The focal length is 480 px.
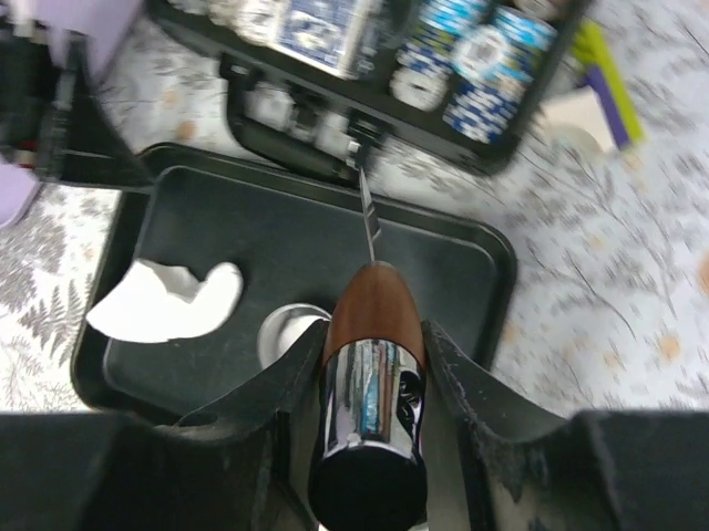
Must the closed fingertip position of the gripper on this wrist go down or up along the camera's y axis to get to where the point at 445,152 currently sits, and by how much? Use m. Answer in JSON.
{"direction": "up", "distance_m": 0.104}

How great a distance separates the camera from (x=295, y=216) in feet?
1.361

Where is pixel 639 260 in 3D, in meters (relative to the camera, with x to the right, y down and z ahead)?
(0.216, -0.004, 0.350)

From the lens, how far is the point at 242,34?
0.375 metres

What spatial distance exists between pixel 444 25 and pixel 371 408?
1.059ft

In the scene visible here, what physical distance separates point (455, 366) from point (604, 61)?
0.333m

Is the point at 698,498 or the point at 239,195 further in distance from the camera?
the point at 239,195

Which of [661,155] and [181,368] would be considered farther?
[181,368]

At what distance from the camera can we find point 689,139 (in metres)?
0.350

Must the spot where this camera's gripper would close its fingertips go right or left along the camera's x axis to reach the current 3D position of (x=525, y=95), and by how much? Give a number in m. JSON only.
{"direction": "right", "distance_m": 0.113}

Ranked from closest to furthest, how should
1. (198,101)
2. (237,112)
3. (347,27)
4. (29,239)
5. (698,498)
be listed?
(698,498) < (347,27) < (237,112) < (198,101) < (29,239)

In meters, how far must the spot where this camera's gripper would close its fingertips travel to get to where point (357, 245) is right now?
0.254

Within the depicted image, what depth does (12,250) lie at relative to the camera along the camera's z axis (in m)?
0.479

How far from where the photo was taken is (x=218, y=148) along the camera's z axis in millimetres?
437

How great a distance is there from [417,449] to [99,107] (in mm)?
351

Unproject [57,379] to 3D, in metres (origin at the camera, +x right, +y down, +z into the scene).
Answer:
(-0.277, 0.107, 0.455)

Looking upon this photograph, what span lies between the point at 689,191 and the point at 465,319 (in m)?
0.193

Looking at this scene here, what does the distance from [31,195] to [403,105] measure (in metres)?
0.368

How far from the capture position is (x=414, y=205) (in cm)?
36.9

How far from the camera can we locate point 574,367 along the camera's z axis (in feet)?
1.161

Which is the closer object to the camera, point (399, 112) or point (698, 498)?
point (698, 498)

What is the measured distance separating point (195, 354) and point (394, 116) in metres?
0.263

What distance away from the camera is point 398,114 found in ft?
1.139

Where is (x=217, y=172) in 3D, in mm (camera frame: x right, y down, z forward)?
(-121, -83, 432)

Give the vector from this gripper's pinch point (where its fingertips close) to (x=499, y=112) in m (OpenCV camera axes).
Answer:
(0.094, -0.126, 0.179)

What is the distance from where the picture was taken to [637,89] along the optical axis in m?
0.361

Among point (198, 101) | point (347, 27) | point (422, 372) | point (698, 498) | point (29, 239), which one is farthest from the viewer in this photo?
point (29, 239)
